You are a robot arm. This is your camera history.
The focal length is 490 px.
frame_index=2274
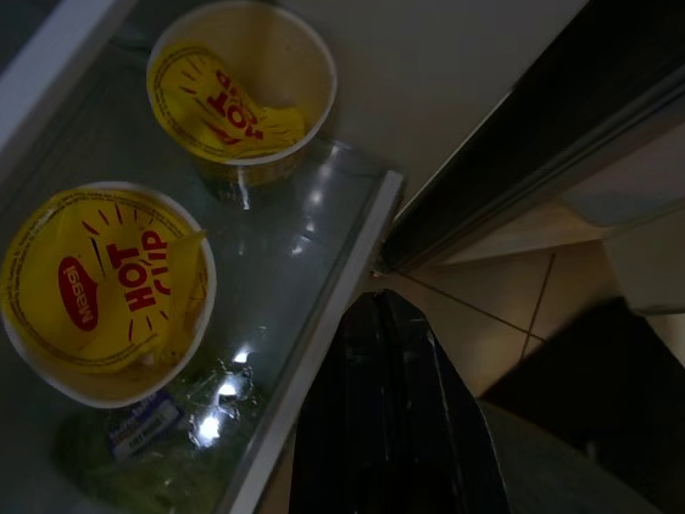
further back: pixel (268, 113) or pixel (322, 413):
pixel (268, 113)
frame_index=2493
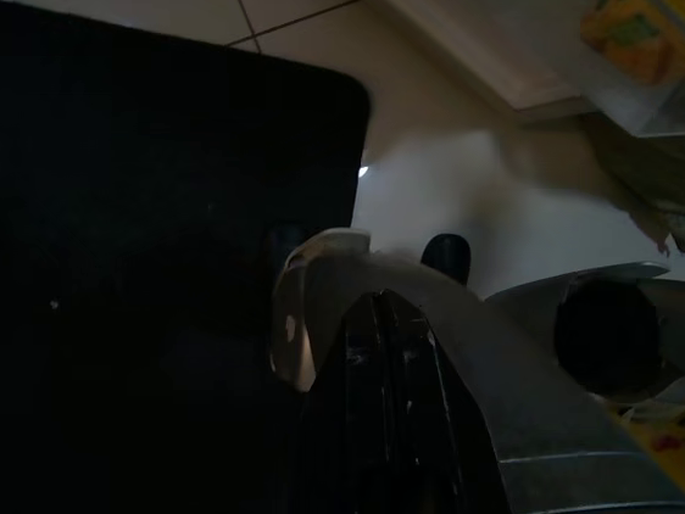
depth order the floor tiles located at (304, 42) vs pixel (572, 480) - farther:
the floor tiles located at (304, 42)
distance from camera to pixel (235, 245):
61.5 cm
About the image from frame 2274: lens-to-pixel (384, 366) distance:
8.1 cm
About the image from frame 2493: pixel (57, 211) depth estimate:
55.5 cm
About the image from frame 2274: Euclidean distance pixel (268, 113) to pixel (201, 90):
4.2 cm
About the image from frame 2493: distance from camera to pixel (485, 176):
70.4 cm
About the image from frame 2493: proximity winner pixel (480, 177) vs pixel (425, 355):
pixel (425, 355)
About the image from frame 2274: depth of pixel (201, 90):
25.2 cm
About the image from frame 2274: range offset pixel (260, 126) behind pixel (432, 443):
20.6 cm
